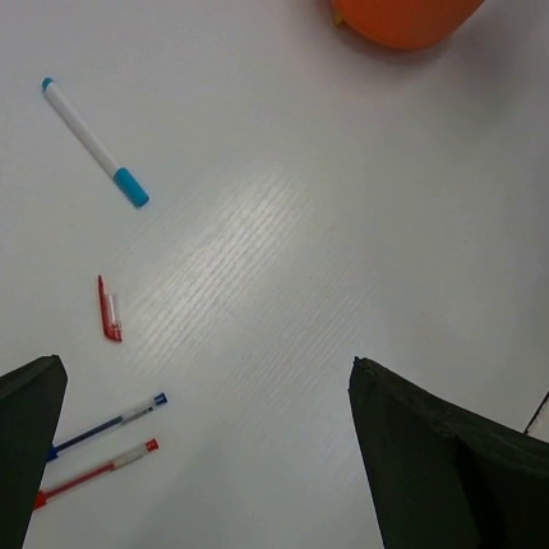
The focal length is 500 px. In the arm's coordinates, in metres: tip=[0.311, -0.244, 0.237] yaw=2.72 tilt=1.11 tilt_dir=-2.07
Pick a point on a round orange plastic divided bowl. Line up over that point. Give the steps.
Round orange plastic divided bowl: at (400, 24)
Going straight down, the gripper lands at: (170, 404)
Error right in the image ≈ 0.181 m
Error up in the image ≈ 0.302 m
Image right, in the arm's axes = (cos(yaw), sin(yaw)) = (cos(2.72), sin(2.72)) = (-0.912, 0.409)
Image up, in the arm's axes = (-sin(yaw), cos(yaw)) = (-0.409, -0.912)
Move = error right × image right + error up × image up = 0.181 × (-0.912, 0.409) + 0.302 × (-0.409, -0.912) = (-0.289, -0.201) m
Goal = tip + move = (0.311, -0.244) + (-0.289, -0.201) = (0.022, -0.445) m
Distance to move = √((-0.289)² + (-0.201)²) = 0.352 m
Lined up already (within 0.02 m)? 0.352 ≥ 0.02, so no
